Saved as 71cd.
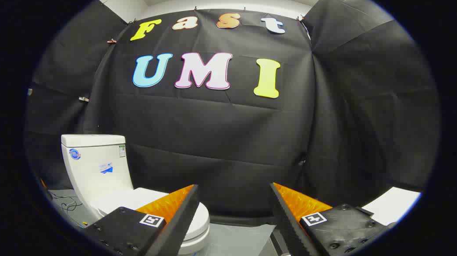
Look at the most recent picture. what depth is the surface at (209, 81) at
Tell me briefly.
About 87.5 cm.
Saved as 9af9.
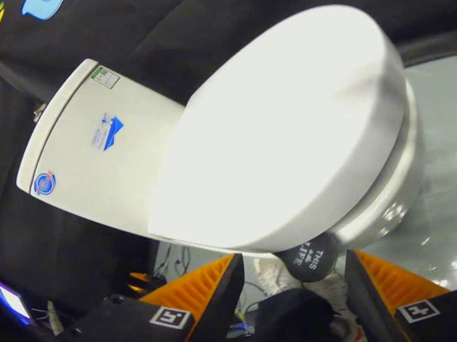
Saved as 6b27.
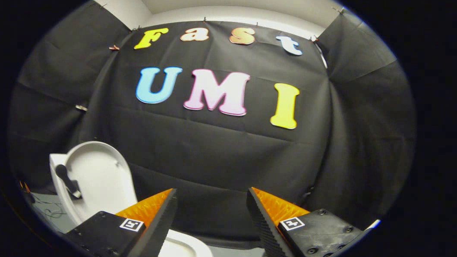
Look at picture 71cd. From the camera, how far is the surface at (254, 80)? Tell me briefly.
Maybe 87.5 cm.
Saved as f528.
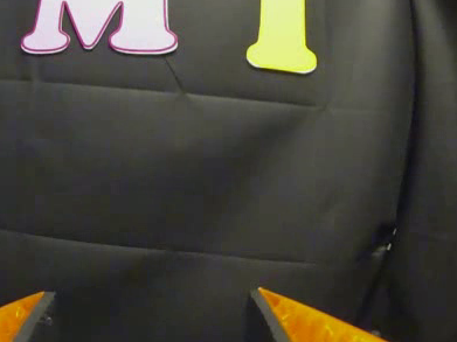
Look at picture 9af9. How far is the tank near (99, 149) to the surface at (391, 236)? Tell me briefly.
Close to 64.0 cm.
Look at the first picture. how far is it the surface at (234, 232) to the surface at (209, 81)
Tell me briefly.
Around 111.9 cm, point to point.
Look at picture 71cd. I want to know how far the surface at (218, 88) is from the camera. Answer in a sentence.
The camera is 87.1 cm from the surface at (218, 88).
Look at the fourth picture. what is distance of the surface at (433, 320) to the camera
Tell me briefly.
Roughly 80.1 cm from the viewpoint.
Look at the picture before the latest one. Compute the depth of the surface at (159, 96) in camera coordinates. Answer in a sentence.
Its depth is about 82.5 cm.
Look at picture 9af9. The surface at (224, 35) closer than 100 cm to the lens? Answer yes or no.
Yes
